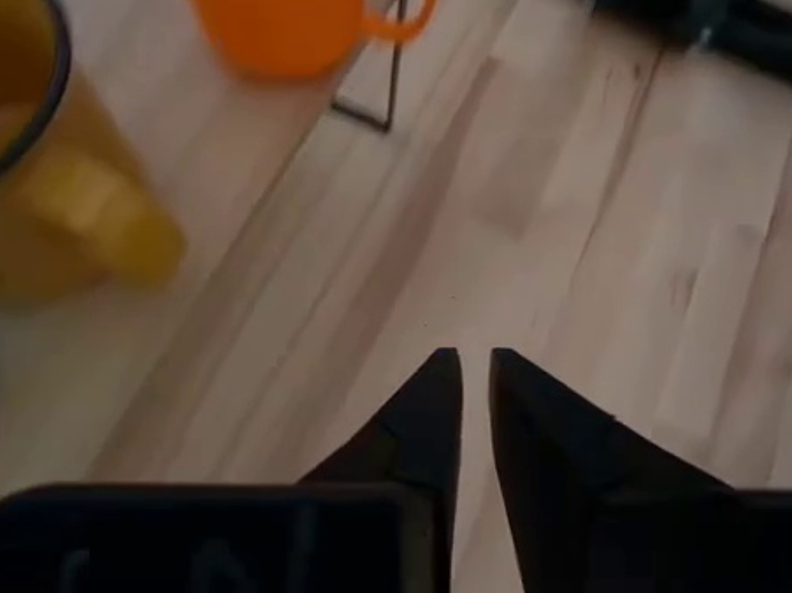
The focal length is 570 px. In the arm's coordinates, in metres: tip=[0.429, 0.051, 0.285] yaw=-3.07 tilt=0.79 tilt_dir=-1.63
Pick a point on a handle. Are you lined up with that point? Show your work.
Handle: at (78, 192)
Spot straight below the gripper: (390, 495)
Offset right in the picture ~ -0.114 m
Offset up in the picture ~ 0.070 m
Picture right, in the arm's axes = (cos(yaw), sin(yaw)) = (cos(-3.07), sin(-3.07)) = (-0.997, -0.072)
Picture up, in the arm's axes = (-sin(yaw), cos(yaw)) = (0.072, -0.997)
Move = offset right * picture right + offset up * picture up = -0.114 * (-0.997, -0.072) + 0.070 * (0.072, -0.997) = (0.119, -0.062) m
Target = tip + move = (0.429, 0.051) + (0.119, -0.062) = (0.548, -0.011) m
Length of the move = sqrt(0.119**2 + (-0.062)**2) = 0.134 m
Lined up (within 0.02 m)? 0.134 >= 0.02, so no
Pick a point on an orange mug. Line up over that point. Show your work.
Orange mug: at (288, 21)
Spot straight below the gripper: (390, 495)
Offset right in the picture ~ -0.064 m
Offset up in the picture ~ 0.183 m
Picture right, in the arm's axes = (cos(yaw), sin(yaw)) = (cos(-3.07), sin(-3.07)) = (-0.997, -0.072)
Picture up, in the arm's axes = (-sin(yaw), cos(yaw)) = (0.072, -0.997)
Move = offset right * picture right + offset up * picture up = -0.064 * (-0.997, -0.072) + 0.183 * (0.072, -0.997) = (0.077, -0.178) m
Target = tip + move = (0.429, 0.051) + (0.077, -0.178) = (0.506, -0.127) m
Length of the move = sqrt(0.077**2 + (-0.178)**2) = 0.194 m
Already lined up (within 0.02 m)? 0.194 >= 0.02, so no
